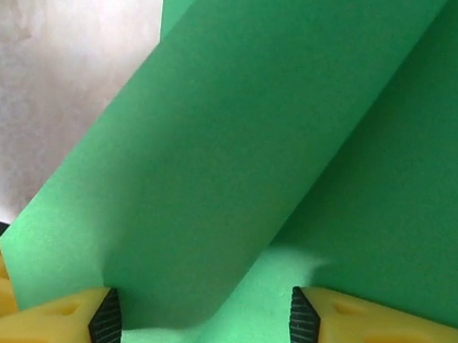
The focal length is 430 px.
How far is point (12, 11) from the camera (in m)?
0.168
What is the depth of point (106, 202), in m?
0.084
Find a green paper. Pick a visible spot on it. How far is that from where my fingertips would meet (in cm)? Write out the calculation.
Where the fingertips would meet: pixel (206, 307), depth ≈ 9.3 cm
Green paper: pixel (187, 175), depth ≈ 7.8 cm
Forward = object depth - fingertip depth = 7.8 - 9.3 = -1.5 cm
Right of the fingertips ≈ -0.4 cm
Down from the fingertips ≈ -3.0 cm
Total distance = sqrt(forward^2 + right^2 + down^2) = sqrt((-1.5)^2 + (-0.4)^2 + (-3.0)^2) = 3.4 cm
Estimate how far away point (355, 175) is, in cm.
7.9
